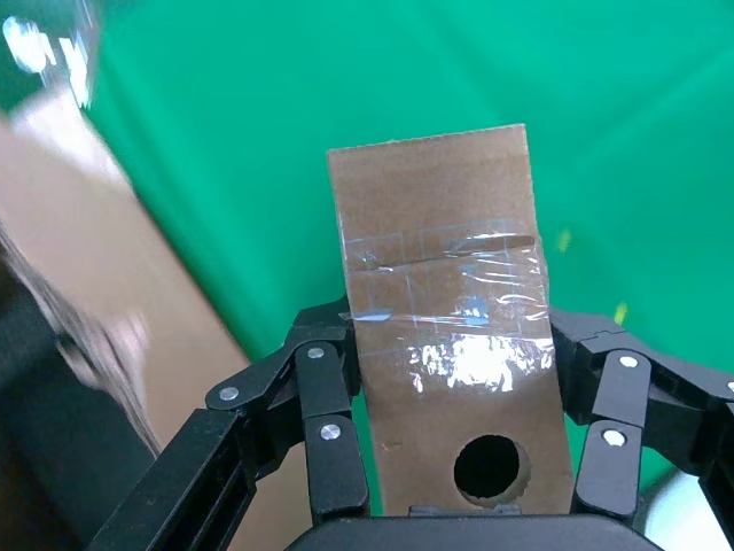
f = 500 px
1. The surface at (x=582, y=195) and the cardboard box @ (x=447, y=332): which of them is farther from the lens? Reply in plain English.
Measured from the camera, the farther of the surface at (x=582, y=195) and the cardboard box @ (x=447, y=332) is the surface at (x=582, y=195).
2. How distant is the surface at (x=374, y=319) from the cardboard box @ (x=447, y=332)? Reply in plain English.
As the crow flies, the cardboard box @ (x=447, y=332) to the surface at (x=374, y=319) is 0.8 in.
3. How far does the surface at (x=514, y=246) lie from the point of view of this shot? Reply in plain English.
The range from the camera to the surface at (x=514, y=246) is 5.1 in.
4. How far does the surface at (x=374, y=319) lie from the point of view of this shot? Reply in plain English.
The distance from the camera to the surface at (x=374, y=319) comes out to 5.2 in.
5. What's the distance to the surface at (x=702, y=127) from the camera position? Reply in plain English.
The camera sees the surface at (x=702, y=127) at a depth of 17.3 in.
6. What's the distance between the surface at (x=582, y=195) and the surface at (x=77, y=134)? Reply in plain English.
In the real scene, the surface at (x=582, y=195) and the surface at (x=77, y=134) are separated by 16.9 in, point to point.
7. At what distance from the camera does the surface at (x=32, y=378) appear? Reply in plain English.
In camera coordinates, the surface at (x=32, y=378) has a depth of 16.9 in.
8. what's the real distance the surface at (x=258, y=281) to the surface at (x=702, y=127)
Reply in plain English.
The distance separating the surface at (x=258, y=281) and the surface at (x=702, y=127) is roughly 16.8 in.
